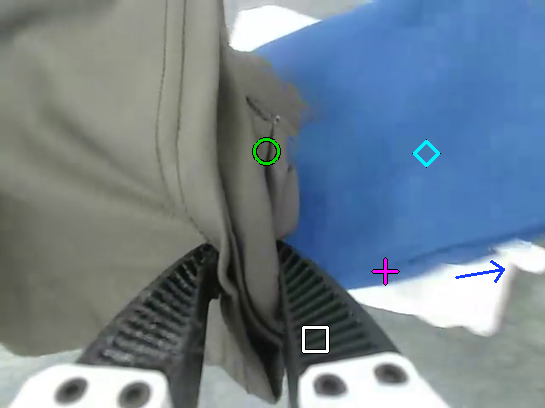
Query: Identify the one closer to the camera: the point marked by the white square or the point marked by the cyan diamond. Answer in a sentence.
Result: Measured from the camera, the closer of the point marked by the white square and the point marked by the cyan diamond is the point marked by the white square.
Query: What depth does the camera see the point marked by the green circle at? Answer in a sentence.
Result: From where the picture was taken, the point marked by the green circle is about 16.5 cm away.
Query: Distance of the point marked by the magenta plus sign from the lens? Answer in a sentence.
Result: From where the picture was taken, the point marked by the magenta plus sign is about 19.3 cm away.
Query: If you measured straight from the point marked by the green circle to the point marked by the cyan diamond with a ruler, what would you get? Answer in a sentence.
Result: The distance separating the point marked by the green circle and the point marked by the cyan diamond is roughly 8.4 cm.
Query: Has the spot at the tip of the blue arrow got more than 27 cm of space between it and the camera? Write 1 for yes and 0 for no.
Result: 0
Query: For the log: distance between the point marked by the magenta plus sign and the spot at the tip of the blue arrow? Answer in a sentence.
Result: Between the point marked by the magenta plus sign and the spot at the tip of the blue arrow, the distance is 7.0 cm.
